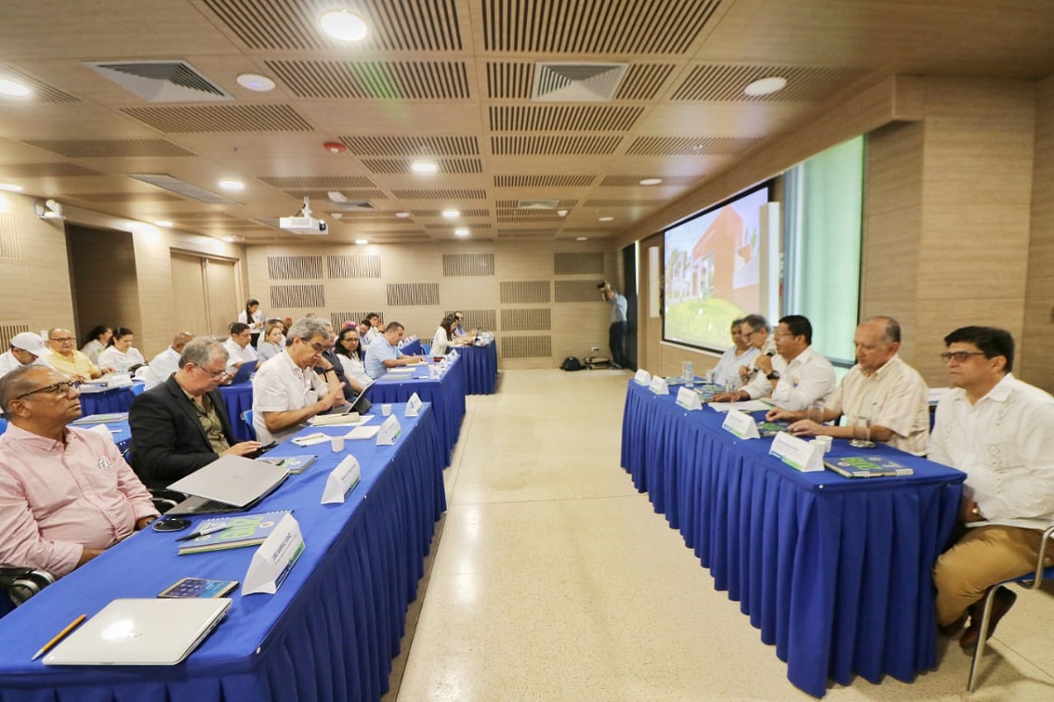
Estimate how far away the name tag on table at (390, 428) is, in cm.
244.8
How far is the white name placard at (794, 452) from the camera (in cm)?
189.0
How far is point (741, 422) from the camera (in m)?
2.36
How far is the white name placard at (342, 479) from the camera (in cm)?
172.0
